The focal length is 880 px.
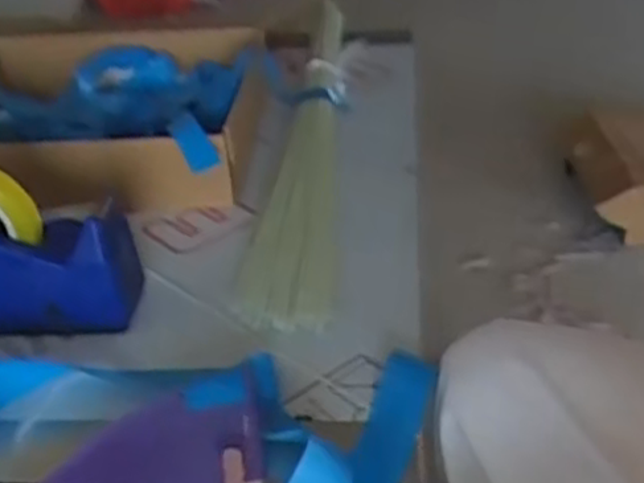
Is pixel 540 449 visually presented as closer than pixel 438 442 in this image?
Yes

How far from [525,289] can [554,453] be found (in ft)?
3.765

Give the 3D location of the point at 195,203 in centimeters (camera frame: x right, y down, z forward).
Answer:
(-12.3, -3.7, 85.6)

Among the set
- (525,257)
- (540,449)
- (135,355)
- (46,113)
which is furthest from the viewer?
(525,257)

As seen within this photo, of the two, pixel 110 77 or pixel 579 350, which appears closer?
pixel 579 350

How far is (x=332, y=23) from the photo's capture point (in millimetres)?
1266

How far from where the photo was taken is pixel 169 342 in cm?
68.7

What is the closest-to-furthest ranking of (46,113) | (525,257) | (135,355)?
(135,355), (46,113), (525,257)

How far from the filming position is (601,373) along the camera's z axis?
1.690ft

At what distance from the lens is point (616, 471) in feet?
1.555

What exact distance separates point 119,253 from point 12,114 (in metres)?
0.439

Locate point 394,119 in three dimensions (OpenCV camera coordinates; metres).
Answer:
(0.110, -0.184, 1.334)

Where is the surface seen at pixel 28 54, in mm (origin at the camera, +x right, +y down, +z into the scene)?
(-384, -244, 1162)

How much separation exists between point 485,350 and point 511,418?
0.064m

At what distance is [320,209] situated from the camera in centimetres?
85.3

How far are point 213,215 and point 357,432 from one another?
32.9 cm

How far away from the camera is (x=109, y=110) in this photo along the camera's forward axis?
3.436 ft

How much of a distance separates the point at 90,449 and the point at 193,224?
31.7 cm

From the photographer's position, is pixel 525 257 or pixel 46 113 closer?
pixel 46 113

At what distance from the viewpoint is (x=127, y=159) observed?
836 mm

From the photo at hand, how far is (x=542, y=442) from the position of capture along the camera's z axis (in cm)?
50.8

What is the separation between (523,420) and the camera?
52.4cm

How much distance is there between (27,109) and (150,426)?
0.579 metres
